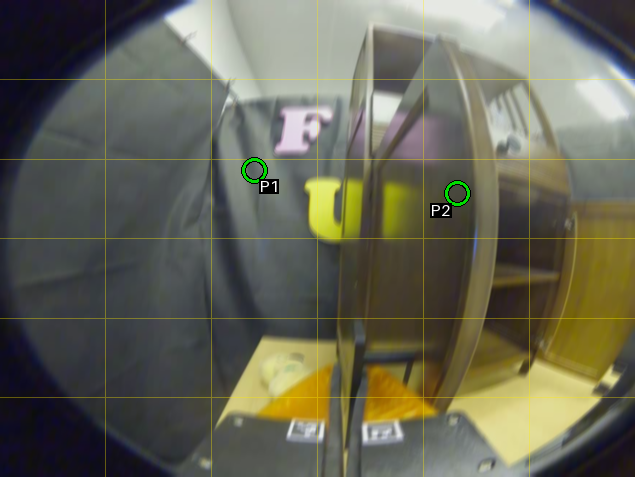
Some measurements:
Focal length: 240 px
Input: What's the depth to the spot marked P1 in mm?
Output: 603 millimetres
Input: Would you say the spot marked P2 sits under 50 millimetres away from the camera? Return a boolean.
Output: false
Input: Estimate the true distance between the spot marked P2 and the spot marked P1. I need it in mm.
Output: 602 millimetres
